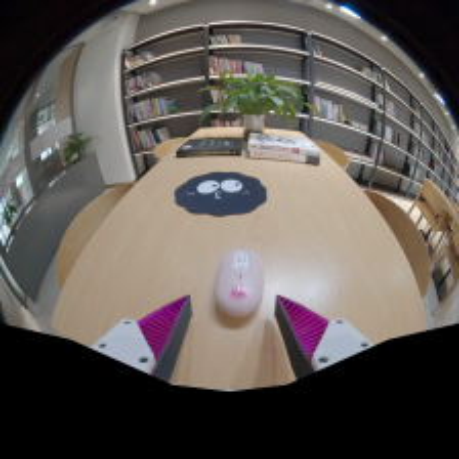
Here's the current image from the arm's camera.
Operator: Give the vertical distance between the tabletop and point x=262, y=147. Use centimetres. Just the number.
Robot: 4.1
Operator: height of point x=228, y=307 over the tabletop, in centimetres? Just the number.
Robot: 2.8
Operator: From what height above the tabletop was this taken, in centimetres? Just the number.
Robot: 21.4
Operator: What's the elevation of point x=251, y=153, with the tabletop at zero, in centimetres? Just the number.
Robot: 2.0
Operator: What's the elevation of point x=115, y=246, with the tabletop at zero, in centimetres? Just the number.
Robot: 0.0
